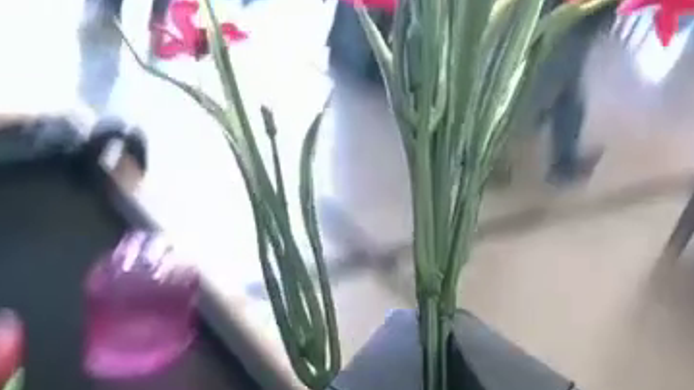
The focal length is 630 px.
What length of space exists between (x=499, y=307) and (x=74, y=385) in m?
1.726

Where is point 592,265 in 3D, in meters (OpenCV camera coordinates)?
(0.926, 0.266, 2.299)

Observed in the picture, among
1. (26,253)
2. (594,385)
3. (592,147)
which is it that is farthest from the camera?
(592,147)

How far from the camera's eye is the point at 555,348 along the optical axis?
183.5cm

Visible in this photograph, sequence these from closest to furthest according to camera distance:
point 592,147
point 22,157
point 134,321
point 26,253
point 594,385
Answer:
point 134,321
point 26,253
point 22,157
point 594,385
point 592,147

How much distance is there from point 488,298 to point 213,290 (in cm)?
165.1

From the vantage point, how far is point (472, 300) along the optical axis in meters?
1.975

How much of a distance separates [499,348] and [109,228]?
512 mm

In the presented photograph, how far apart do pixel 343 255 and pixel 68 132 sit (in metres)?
1.489

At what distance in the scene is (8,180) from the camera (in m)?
0.585

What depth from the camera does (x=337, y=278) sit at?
1.963 metres

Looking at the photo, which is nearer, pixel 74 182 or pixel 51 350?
pixel 51 350

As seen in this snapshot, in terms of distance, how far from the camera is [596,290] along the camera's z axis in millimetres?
2156

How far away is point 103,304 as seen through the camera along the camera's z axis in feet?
1.253

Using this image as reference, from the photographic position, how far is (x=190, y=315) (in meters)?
0.416

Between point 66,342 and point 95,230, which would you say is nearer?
point 66,342

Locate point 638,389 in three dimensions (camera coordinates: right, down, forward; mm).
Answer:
(844, 560, 1729)

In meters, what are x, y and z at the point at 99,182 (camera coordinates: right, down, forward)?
(-0.228, -0.011, 0.594)

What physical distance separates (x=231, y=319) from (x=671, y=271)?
92.62 inches

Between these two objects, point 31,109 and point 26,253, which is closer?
point 26,253

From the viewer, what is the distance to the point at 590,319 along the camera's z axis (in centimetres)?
199.5

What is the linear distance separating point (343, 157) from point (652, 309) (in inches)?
54.32

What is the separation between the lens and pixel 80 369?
40.4cm
